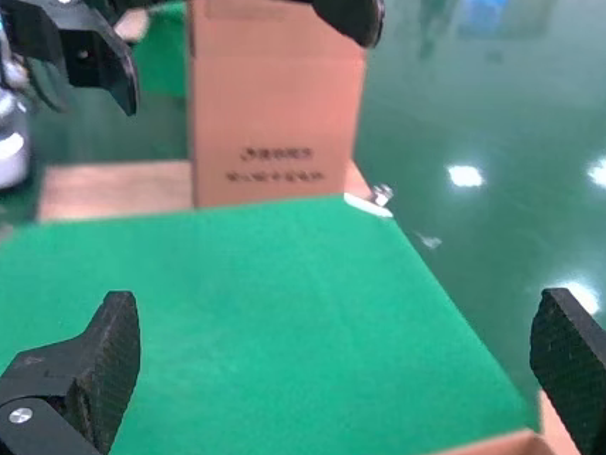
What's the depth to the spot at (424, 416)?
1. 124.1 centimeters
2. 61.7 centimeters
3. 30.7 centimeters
2.
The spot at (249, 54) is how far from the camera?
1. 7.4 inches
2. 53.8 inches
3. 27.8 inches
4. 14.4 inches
2.
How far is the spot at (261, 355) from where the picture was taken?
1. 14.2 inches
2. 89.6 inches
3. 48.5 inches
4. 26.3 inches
4.
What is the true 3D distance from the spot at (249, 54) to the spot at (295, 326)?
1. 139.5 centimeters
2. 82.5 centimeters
2.
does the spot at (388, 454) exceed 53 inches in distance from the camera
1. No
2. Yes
1.
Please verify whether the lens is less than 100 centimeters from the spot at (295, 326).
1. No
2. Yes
2.
